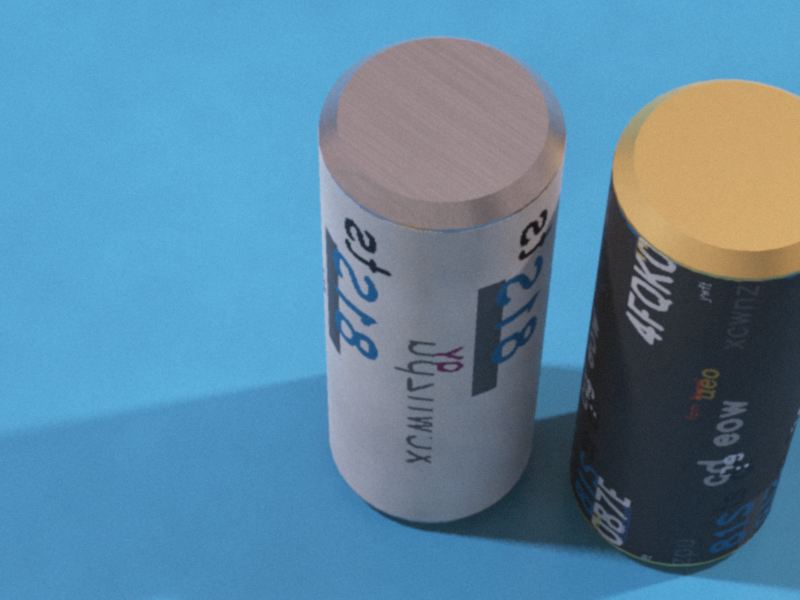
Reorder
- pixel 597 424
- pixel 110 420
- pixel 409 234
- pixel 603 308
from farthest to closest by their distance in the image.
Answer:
1. pixel 110 420
2. pixel 597 424
3. pixel 603 308
4. pixel 409 234

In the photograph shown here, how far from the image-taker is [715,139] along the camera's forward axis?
1.501 feet

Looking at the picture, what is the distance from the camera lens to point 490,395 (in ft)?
1.666

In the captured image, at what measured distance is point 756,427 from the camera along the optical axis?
494mm

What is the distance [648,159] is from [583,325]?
0.142 m

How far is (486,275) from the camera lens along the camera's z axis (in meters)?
0.465

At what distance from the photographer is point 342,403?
528 mm

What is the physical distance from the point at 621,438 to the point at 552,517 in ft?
0.183

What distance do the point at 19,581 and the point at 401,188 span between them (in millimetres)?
166

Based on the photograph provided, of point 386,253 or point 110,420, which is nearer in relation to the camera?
point 386,253

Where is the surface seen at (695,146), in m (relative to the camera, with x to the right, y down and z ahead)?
(0.062, -0.032, 0.456)

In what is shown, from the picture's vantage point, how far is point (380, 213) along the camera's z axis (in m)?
0.450

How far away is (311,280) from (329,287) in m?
0.104

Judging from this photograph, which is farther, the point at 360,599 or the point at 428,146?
the point at 360,599

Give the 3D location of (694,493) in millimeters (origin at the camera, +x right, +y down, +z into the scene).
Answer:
(70, 46, 515)

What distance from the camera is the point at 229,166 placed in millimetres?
622

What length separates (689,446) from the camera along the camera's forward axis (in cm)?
49.8
